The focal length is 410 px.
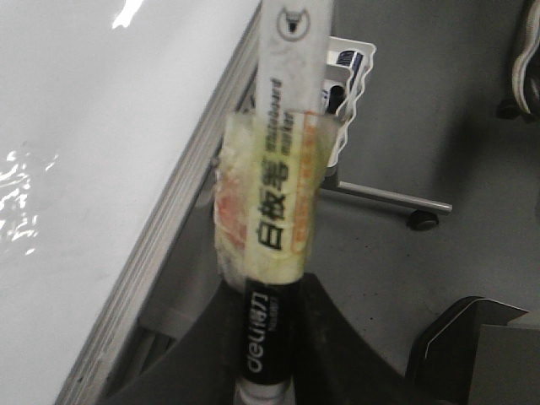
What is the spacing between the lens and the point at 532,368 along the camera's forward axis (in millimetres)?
694

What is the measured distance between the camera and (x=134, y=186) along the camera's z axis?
8.45 inches

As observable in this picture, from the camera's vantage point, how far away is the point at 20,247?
0.183 metres

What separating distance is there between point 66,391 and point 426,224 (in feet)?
4.167

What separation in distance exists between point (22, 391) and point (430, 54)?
172.6 cm

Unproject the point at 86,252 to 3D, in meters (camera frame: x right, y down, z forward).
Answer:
(-0.088, 0.032, 0.200)

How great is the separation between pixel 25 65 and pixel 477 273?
131.1 centimetres

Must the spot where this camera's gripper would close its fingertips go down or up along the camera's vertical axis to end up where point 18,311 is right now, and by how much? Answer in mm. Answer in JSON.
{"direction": "down", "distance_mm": 22}

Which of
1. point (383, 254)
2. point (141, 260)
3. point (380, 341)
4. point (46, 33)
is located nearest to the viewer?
point (46, 33)

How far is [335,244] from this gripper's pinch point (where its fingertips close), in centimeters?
124.5

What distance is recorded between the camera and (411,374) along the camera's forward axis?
106.9cm

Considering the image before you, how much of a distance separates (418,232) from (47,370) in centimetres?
126.4

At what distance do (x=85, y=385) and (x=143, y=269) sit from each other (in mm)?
57

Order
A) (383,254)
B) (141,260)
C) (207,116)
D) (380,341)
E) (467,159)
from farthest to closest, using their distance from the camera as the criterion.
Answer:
(467,159) → (383,254) → (380,341) → (207,116) → (141,260)

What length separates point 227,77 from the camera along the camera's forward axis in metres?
0.250

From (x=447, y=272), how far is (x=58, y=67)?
1.266 metres

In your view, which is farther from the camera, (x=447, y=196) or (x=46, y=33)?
(x=447, y=196)

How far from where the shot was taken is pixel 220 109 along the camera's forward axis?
9.71 inches

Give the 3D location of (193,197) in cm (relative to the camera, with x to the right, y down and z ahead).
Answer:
(-4.3, 0.6, 23.0)

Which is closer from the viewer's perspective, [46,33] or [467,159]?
[46,33]

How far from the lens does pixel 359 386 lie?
0.217 ft

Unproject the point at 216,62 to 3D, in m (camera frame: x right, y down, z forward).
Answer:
(-0.032, -0.073, 0.246)

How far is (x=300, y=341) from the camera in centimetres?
9.3

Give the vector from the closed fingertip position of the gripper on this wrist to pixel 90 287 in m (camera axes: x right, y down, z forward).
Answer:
(-0.086, 0.016, 0.085)

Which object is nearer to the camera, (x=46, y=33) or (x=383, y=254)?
(x=46, y=33)

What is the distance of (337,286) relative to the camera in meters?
1.273

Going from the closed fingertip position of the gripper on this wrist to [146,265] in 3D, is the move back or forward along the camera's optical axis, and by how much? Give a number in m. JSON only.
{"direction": "forward", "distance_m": 0.099}
